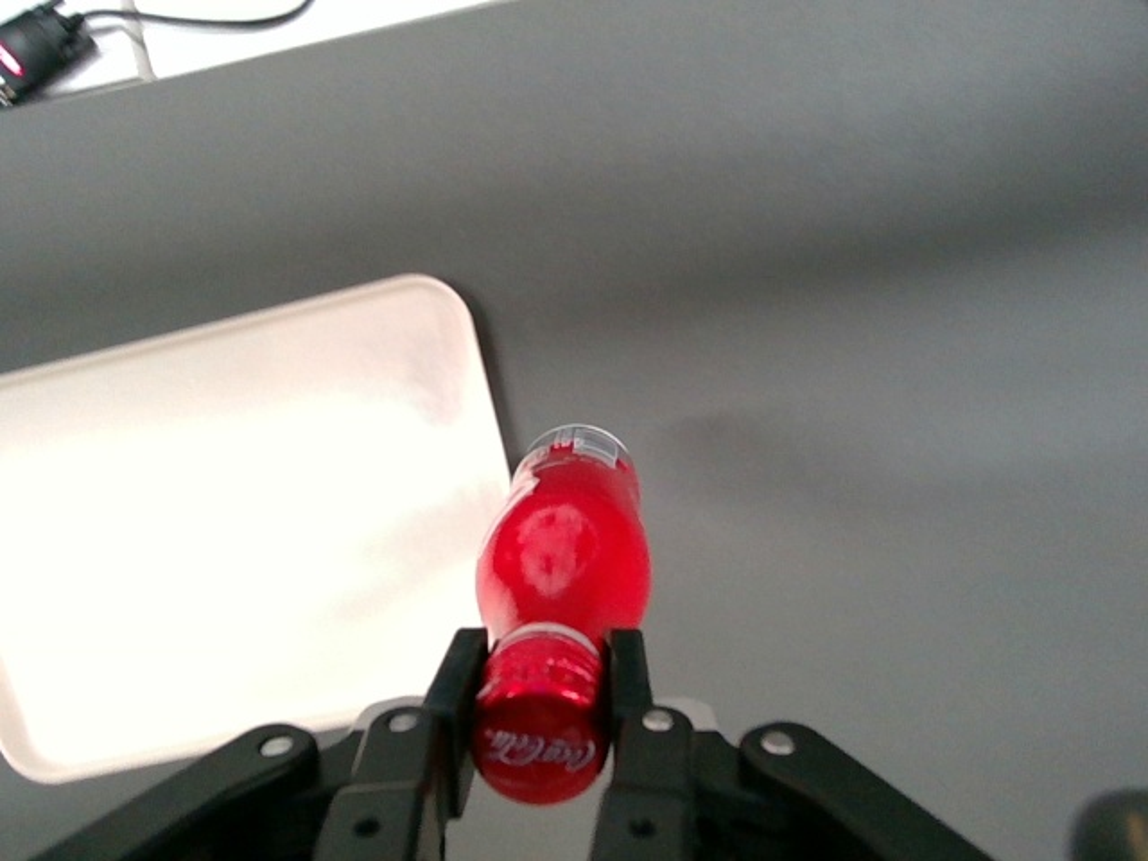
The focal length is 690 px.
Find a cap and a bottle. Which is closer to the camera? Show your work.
Cap: at (540, 743), depth ≈ 12.8 cm
Bottle: at (564, 564), depth ≈ 17.6 cm
Comparison: 12.8 < 17.6
Answer: cap
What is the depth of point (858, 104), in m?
0.400
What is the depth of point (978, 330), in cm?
41.4
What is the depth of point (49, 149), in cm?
41.3
